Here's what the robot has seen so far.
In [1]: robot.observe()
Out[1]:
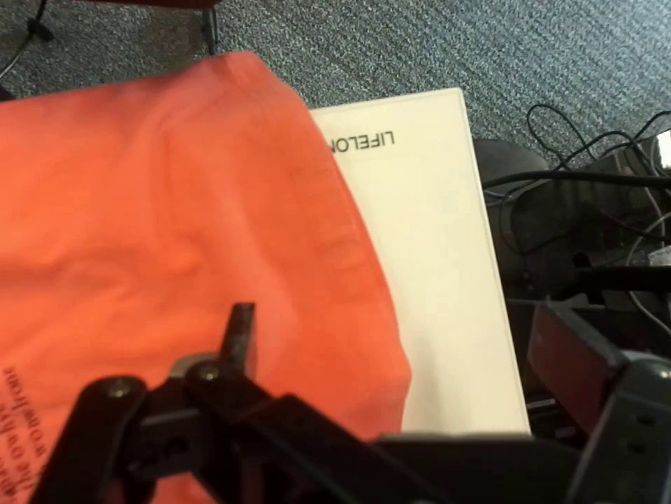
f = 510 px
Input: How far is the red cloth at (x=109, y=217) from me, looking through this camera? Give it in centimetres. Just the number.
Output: 20.3
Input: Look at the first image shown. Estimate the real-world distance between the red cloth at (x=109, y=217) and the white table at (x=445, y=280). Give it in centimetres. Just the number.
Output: 15.5
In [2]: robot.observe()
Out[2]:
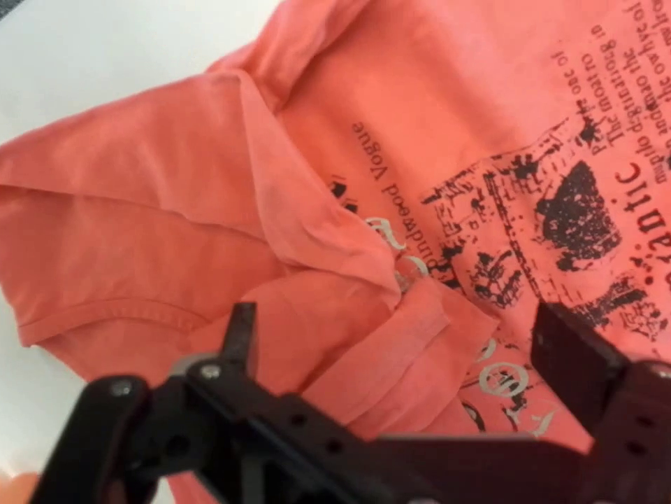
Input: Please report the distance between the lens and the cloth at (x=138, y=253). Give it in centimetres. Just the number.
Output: 29.1
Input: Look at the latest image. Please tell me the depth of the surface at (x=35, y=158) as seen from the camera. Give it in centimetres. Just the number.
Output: 27.3
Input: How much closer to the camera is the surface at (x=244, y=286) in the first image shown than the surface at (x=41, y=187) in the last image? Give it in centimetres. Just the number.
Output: 6.9
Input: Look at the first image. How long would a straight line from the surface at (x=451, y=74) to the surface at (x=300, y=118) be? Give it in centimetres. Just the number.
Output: 96.2
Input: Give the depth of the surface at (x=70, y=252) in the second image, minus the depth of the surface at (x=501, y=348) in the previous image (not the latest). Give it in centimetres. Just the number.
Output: 3.9
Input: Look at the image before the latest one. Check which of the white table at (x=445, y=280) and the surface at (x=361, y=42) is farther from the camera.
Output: surface at (x=361, y=42)
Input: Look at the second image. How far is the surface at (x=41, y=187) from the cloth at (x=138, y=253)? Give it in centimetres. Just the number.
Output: 6.5
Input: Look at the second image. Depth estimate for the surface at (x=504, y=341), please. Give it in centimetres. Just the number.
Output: 28.2
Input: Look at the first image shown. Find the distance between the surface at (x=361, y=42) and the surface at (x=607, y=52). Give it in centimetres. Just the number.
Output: 56.4
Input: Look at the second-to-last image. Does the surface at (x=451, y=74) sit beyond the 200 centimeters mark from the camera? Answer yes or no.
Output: no
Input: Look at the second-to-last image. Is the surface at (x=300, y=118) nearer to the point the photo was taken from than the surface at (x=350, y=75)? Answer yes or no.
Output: yes
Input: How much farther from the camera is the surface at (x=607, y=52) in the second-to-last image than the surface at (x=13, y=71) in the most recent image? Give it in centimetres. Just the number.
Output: 92.0
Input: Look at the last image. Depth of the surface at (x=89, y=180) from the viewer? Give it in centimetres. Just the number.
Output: 27.8
